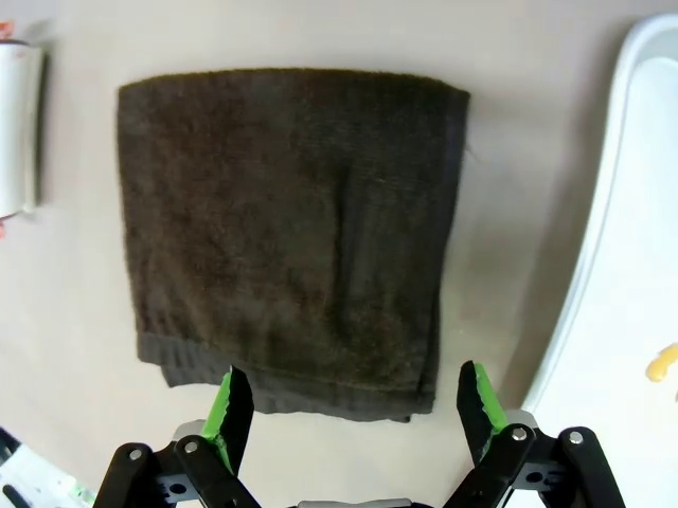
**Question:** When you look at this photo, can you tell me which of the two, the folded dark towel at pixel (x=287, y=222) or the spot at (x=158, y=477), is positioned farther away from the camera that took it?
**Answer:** the folded dark towel at pixel (x=287, y=222)

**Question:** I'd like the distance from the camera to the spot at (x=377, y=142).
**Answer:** 14.6 centimeters

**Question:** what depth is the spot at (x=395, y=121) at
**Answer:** 14.1 centimeters

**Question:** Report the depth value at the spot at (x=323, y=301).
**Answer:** 17.2 centimeters

